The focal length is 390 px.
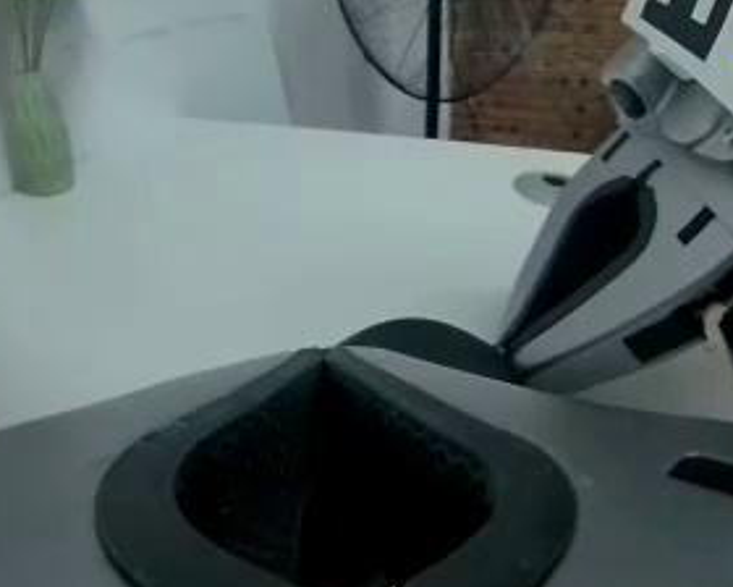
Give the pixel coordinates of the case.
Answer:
(430, 347)

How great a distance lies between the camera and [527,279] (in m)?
0.18

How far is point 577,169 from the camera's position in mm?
354

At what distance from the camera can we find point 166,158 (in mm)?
386

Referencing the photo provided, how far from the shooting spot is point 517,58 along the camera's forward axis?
3.035ft

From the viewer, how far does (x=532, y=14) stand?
2.965ft

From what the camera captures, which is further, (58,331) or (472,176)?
(472,176)

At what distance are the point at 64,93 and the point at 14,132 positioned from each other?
102 millimetres

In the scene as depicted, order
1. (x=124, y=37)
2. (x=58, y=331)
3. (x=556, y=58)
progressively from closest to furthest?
1. (x=58, y=331)
2. (x=124, y=37)
3. (x=556, y=58)

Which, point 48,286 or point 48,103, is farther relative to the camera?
point 48,103

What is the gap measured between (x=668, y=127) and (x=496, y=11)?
1.02 metres

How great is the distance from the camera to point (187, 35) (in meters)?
0.46

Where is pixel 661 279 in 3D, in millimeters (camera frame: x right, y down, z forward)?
(90, 1, 113)

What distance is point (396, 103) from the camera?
4.541ft

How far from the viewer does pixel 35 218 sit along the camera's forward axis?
11.21 inches

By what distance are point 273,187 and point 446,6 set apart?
838 millimetres

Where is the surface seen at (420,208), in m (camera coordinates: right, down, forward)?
(0.043, -0.065, 0.309)

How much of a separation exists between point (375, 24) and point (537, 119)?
48.01 inches
